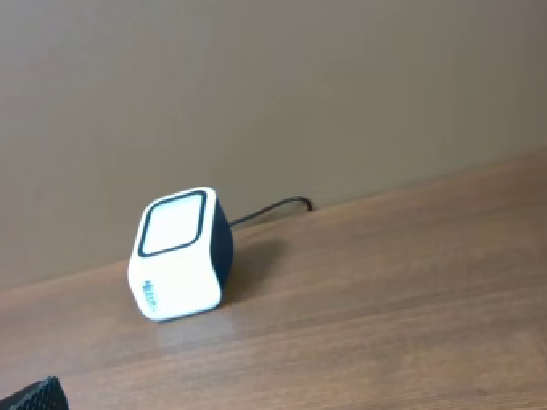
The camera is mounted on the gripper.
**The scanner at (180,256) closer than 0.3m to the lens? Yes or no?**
No.

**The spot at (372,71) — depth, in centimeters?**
Approximately 56.3cm.

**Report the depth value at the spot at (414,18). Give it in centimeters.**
Approximately 53.1cm.

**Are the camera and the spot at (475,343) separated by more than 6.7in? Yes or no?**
Yes.

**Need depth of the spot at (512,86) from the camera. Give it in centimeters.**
Approximately 54.5cm.

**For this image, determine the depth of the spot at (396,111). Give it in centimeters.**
Approximately 57.8cm.

